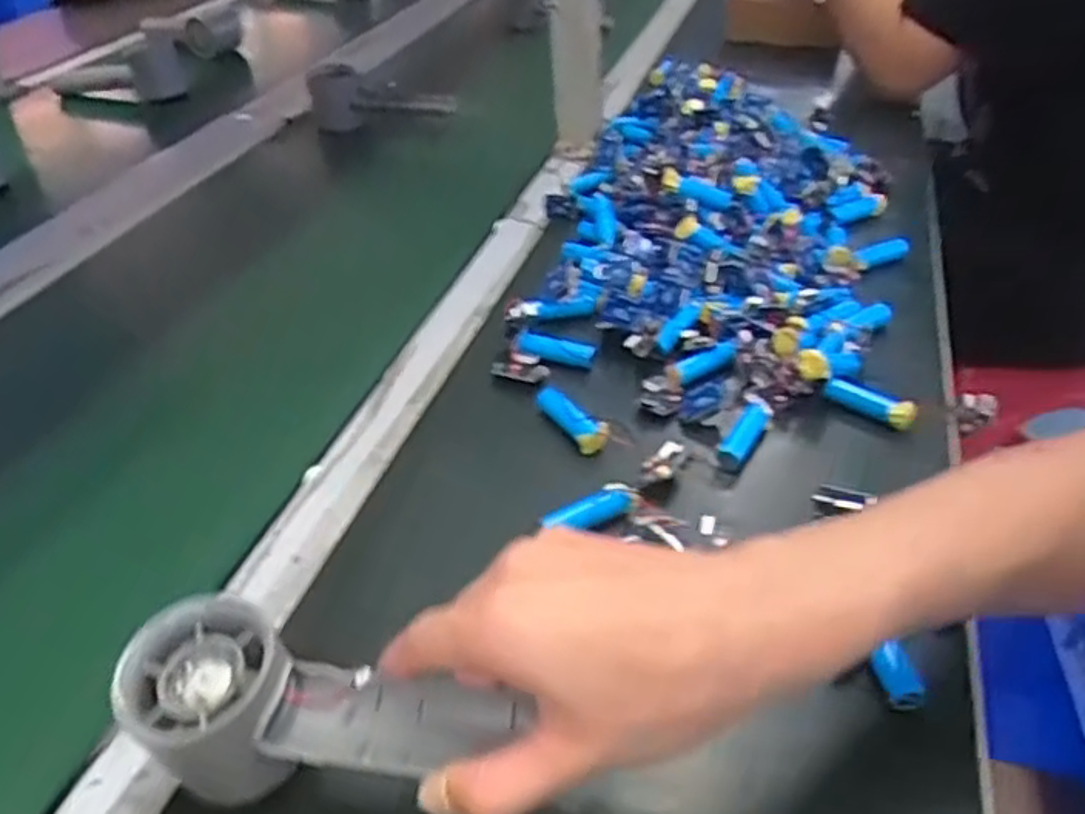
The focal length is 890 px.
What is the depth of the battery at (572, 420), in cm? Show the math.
Edge pixels: (540, 388), (602, 449)
Physical size ≈ 5.1 cm
Size in the image = √((602 − 540)² + (449 − 388)²) = 87 px
Distance from the camera = focal length × physical size / size in the image = 890 × 5.1 / 87 = 52.2 cm
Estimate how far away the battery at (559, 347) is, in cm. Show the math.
Edge pixels: (512, 340), (594, 358)
Physical size ≈ 5.4 cm
Size in the image = √((594 − 512)² + (358 − 340)²) = 84 px
Distance from the camera = focal length × physical size / size in the image = 890 × 5.4 / 84 = 57.2 cm
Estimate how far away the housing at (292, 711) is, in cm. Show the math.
Edge pixels: (147, 619), (505, 743)
Physical size ≈ 14.1 cm
Size in the image = √((505 − 147)² + (743 − 619)²) = 379 px
Distance from the camera = focal length × physical size / size in the image = 890 × 14.1 / 379 = 33.1 cm
